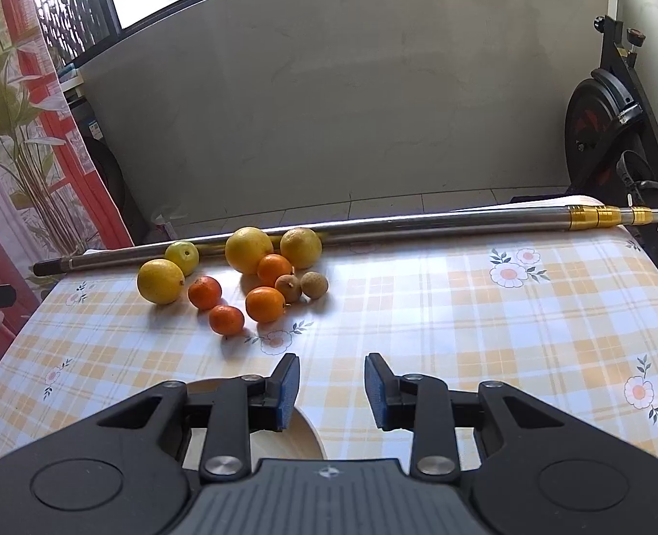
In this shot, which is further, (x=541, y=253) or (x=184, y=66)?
(x=184, y=66)

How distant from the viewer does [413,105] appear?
47.82 inches

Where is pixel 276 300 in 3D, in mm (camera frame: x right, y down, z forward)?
(-51, 32, 347)

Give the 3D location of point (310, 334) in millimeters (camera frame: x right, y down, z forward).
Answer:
(-18, 63, 336)

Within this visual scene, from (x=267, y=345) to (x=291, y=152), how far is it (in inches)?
47.80

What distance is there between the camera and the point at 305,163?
56.75 inches

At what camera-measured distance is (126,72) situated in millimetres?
1240

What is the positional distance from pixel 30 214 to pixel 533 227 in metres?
1.10

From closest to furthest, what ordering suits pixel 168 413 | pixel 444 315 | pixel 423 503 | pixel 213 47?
pixel 423 503 < pixel 168 413 < pixel 444 315 < pixel 213 47

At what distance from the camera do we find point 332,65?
1166 mm

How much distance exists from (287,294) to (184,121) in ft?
4.38

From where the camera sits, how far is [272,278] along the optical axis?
1.269 feet

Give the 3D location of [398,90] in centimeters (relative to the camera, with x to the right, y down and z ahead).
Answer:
(25.4, -64.4, 119.1)

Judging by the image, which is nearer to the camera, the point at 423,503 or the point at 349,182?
the point at 423,503

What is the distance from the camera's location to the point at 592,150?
33.86 inches

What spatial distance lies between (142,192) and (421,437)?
1885 mm

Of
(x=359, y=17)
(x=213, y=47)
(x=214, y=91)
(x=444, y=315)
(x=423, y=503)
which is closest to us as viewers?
(x=423, y=503)

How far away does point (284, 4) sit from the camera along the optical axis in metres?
1.03

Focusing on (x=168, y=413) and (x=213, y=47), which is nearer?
(x=168, y=413)

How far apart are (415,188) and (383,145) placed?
0.742 ft

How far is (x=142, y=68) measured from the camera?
4.032 ft

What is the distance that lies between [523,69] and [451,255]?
1.12 metres

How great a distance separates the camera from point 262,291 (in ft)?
1.15
